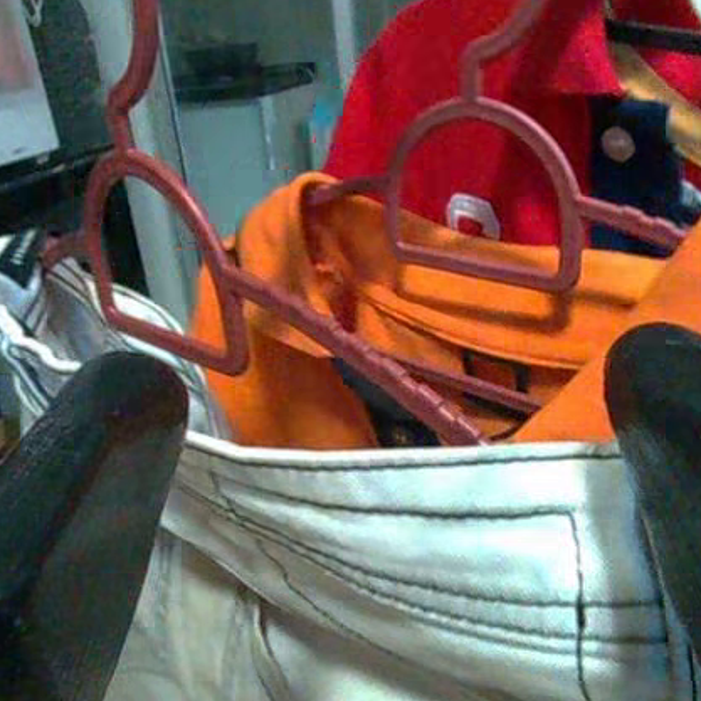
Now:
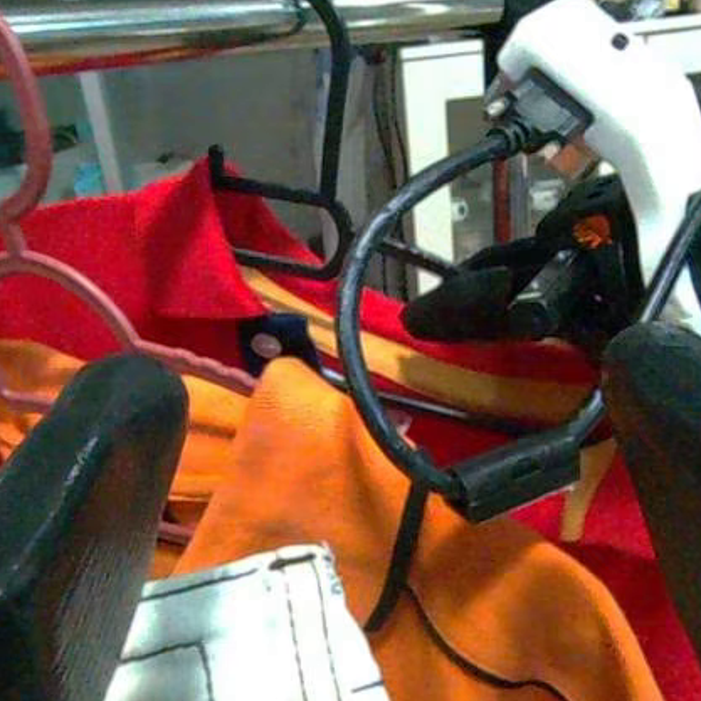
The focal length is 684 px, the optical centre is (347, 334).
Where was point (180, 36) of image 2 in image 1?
out of view
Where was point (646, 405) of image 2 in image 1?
on the gripper
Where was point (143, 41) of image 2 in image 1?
out of view
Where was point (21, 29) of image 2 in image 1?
out of view
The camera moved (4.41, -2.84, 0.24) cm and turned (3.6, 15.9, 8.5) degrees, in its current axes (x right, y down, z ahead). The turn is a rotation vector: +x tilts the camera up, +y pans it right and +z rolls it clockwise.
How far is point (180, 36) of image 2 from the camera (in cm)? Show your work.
Match in image 1: out of view, so can't triangulate
Depth ≈ 19.9 cm
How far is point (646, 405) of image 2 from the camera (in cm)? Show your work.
Match in image 1: it moves with the camera, so can't triangulate
Depth ≈ 8.8 cm
